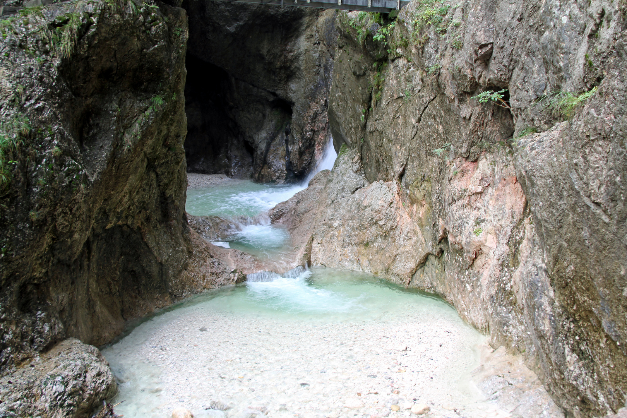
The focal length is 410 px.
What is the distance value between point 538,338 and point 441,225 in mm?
2879

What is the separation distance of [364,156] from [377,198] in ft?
5.11

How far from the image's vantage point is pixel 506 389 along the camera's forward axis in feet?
13.9

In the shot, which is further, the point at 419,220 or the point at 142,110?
the point at 419,220

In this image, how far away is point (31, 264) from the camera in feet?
13.6

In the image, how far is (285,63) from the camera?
696 inches

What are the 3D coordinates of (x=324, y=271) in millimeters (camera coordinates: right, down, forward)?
(239, 1319, 8617)

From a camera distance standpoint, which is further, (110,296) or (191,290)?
(191,290)

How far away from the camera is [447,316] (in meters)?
6.17

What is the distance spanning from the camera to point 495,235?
5363 mm

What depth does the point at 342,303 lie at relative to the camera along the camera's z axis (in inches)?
271

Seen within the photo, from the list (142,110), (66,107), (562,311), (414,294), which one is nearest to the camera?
(562,311)

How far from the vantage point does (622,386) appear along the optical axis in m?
3.08

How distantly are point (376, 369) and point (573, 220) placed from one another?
2652 millimetres

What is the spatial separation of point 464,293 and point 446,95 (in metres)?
3.06

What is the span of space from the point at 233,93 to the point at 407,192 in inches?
547

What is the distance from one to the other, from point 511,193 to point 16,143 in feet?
18.1

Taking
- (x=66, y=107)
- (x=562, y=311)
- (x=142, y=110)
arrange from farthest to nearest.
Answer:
(x=142, y=110)
(x=66, y=107)
(x=562, y=311)

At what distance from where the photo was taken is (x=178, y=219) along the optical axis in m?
7.59

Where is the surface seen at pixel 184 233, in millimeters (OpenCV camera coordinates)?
(-2461, 477, 7859)

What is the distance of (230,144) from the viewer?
69.4ft

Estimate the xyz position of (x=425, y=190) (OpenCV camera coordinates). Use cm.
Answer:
(200, -33, 729)
